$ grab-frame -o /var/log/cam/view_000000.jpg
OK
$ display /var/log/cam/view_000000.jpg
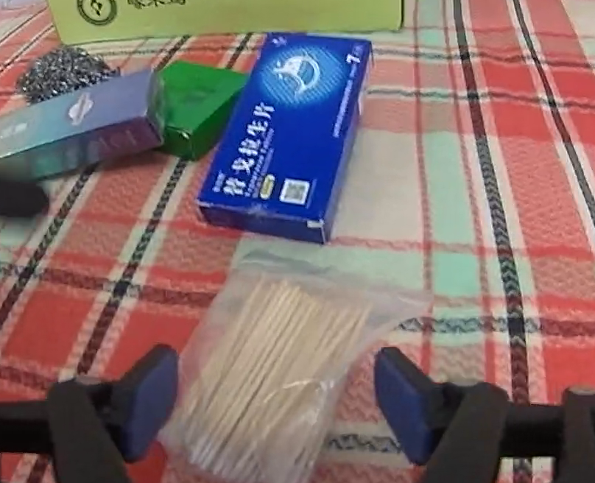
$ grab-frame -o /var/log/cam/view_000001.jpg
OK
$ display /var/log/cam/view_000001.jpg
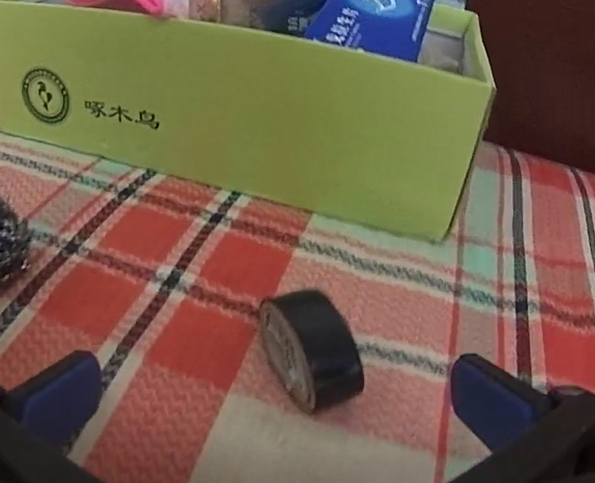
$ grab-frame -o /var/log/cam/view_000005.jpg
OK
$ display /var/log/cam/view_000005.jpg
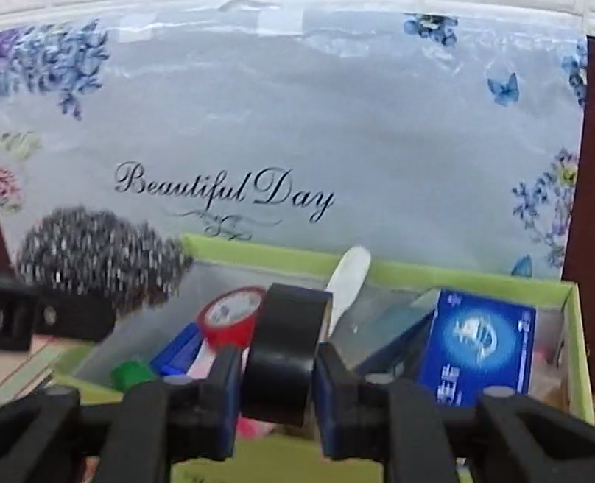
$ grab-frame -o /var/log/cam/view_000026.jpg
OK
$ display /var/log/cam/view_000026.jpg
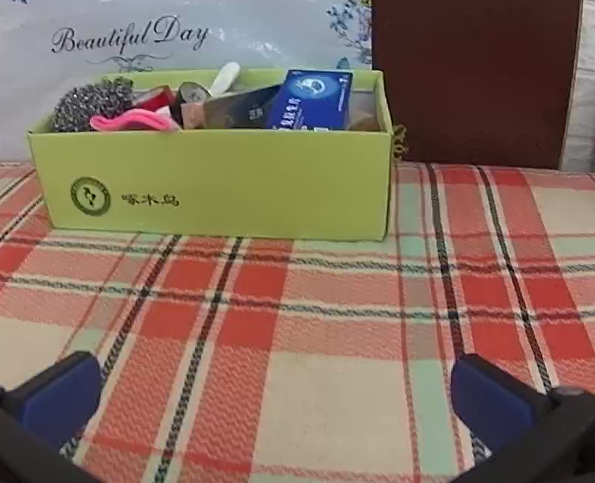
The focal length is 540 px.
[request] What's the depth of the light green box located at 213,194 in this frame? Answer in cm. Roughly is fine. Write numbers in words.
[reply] Forty centimetres
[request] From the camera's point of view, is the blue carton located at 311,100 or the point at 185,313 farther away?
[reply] The blue carton located at 311,100
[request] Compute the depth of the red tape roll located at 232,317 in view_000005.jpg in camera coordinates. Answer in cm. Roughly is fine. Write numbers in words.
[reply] Thirty-two centimetres
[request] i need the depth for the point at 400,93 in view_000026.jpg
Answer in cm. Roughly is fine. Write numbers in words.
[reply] Fifty-two centimetres
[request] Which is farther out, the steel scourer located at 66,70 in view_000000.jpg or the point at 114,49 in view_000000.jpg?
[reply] The point at 114,49 in view_000000.jpg
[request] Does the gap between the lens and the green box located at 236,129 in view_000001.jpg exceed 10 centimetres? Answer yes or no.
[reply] Yes
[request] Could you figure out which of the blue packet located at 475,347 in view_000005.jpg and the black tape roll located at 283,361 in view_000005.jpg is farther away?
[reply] The blue packet
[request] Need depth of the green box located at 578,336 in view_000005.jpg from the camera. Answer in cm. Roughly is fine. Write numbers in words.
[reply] Twenty-eight centimetres
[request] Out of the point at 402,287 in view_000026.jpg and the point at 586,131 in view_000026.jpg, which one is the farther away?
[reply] The point at 586,131 in view_000026.jpg
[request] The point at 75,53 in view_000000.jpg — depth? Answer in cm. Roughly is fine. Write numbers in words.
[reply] Thirty centimetres
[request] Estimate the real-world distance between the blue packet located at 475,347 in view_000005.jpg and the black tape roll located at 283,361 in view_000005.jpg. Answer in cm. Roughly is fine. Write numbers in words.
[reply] Seventeen centimetres
